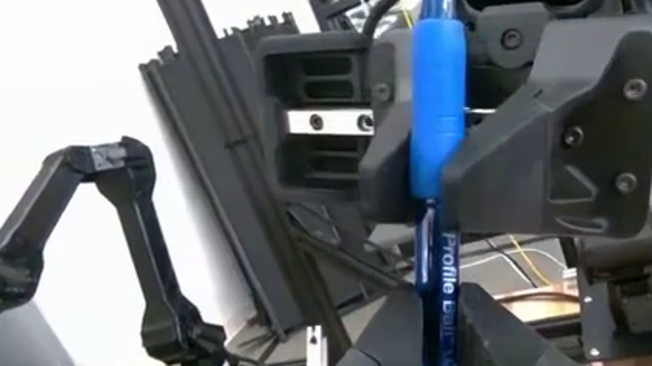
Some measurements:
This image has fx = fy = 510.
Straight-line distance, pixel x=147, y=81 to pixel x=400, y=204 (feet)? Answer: approx. 11.2 ft
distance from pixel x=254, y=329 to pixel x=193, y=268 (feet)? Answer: approx. 1.8 ft
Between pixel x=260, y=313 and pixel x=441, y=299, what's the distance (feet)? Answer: approx. 10.4 ft
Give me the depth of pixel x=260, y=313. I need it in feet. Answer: approx. 10.3 ft
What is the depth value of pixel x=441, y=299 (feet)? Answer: approx. 0.3 ft
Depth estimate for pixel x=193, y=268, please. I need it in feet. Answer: approx. 10.3 ft
